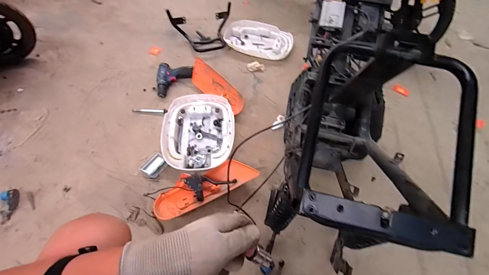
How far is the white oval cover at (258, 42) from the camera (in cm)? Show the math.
Edges: (224, 31), (292, 48)
Real size ≈ 39.7 cm
Size in pixels = sqrt((292 - 224)^2 + (48 - 31)^2) = 70 px
Focal length ≈ 230 px
Depth = focal length * real size / size in pixels = 230 * 39.7 / 70 = 130.4 cm
